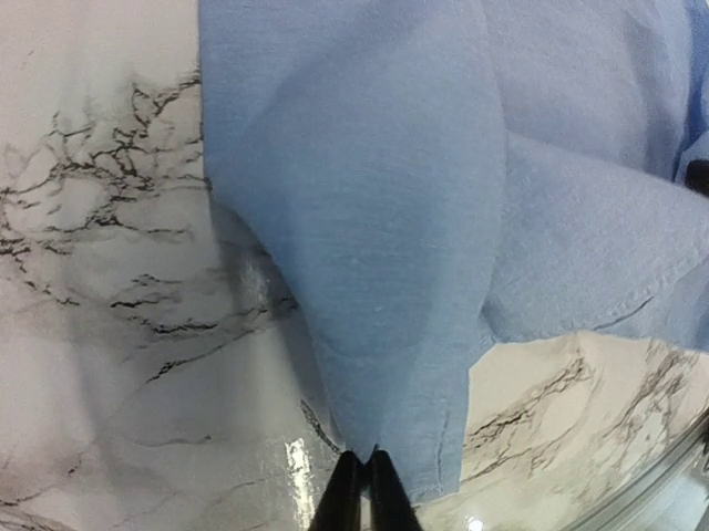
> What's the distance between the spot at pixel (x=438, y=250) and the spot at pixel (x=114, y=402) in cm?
It's about 10.4 cm.
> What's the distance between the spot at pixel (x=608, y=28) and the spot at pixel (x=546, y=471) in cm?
It's about 22.3 cm.
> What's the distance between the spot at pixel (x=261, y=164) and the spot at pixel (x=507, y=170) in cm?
It's about 7.6 cm.
